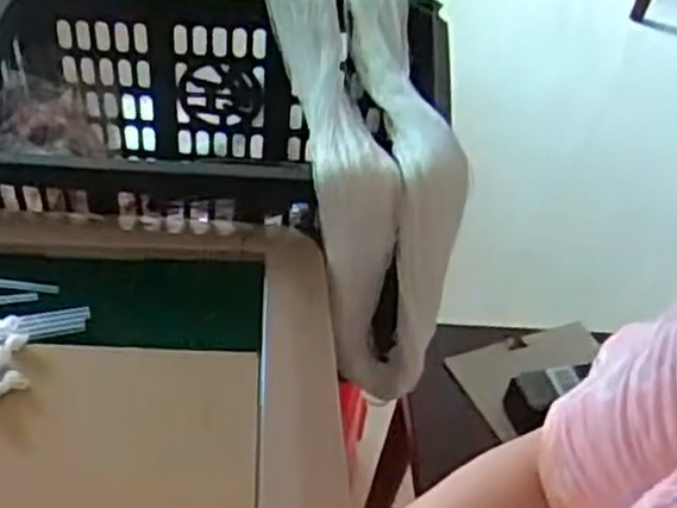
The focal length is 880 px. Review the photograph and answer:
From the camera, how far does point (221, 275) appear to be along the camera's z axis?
669 millimetres

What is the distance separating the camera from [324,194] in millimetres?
713

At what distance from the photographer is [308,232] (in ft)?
2.484

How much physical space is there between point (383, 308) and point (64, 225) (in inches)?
11.12

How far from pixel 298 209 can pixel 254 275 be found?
10.9 cm

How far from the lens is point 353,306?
30.58 inches

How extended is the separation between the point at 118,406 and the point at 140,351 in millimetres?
46

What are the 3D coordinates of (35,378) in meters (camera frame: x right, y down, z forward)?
(-0.211, 0.086, 0.584)

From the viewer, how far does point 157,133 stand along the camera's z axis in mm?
1028

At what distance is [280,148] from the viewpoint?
3.443ft

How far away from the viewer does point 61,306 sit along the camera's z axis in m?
0.648

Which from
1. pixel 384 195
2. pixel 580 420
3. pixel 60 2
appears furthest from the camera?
pixel 60 2

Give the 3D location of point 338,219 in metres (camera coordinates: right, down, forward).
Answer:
(-0.003, -0.026, 0.729)

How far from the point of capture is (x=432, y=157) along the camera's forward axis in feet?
2.357

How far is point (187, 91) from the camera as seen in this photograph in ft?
3.224

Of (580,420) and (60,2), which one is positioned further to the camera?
(60,2)

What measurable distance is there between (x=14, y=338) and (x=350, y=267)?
0.288m

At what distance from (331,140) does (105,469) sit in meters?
0.333

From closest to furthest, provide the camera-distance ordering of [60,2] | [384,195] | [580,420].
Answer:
[580,420] → [384,195] → [60,2]

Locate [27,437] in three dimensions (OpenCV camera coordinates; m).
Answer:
(-0.211, 0.125, 0.568)

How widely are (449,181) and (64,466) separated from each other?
37.1 centimetres

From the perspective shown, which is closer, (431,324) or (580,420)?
(580,420)
